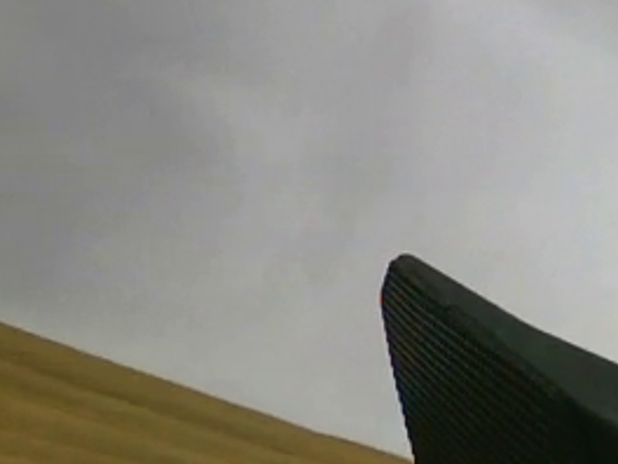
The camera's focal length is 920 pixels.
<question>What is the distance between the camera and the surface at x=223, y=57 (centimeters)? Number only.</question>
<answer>17.8</answer>
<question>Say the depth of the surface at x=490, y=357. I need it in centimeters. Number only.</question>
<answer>10.9</answer>
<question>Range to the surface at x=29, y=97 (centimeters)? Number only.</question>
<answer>17.0</answer>
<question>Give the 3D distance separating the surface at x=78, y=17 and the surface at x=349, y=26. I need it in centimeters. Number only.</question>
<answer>5.3</answer>
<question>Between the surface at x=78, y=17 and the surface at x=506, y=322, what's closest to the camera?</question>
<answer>surface at x=506, y=322</answer>
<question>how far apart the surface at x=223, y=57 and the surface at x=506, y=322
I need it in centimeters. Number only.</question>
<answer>8.4</answer>
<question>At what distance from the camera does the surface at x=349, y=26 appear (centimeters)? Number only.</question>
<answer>18.2</answer>
